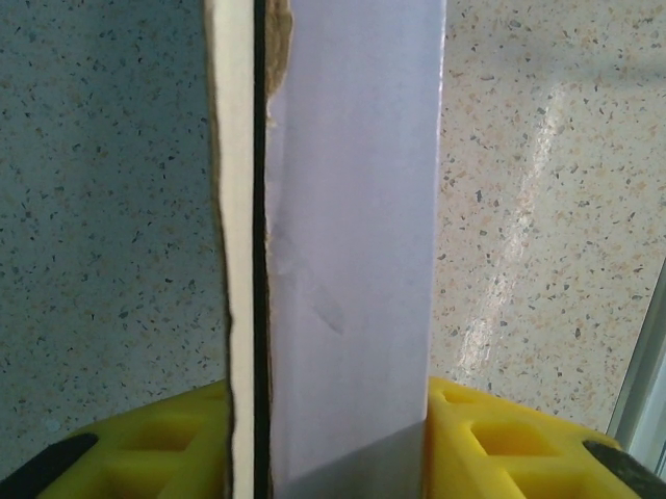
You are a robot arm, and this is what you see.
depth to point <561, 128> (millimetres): 190
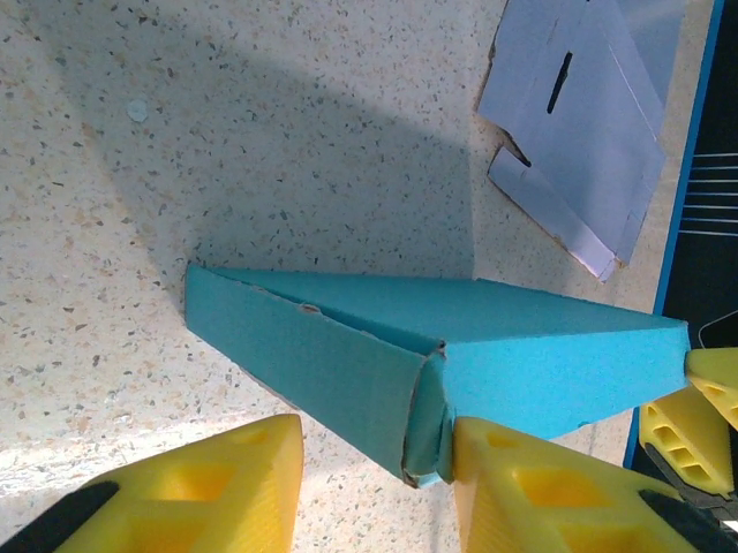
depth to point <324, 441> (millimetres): 247
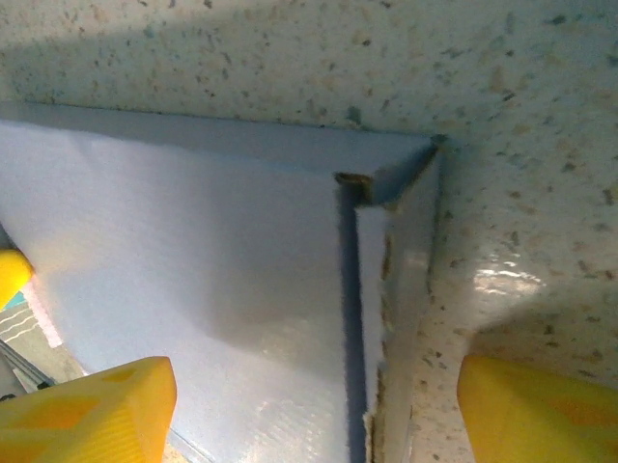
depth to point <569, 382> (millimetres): 73
